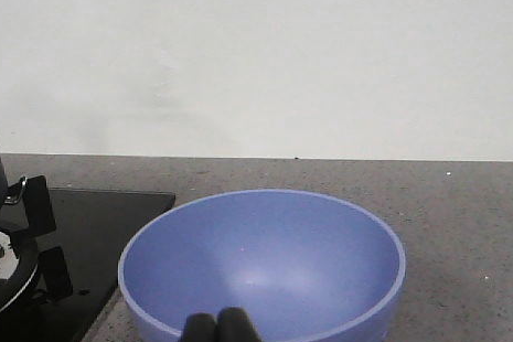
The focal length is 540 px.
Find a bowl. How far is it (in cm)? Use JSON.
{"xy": [313, 266], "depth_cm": 34.2}
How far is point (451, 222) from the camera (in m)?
0.44
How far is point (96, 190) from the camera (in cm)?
53.2
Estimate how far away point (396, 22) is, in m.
0.50
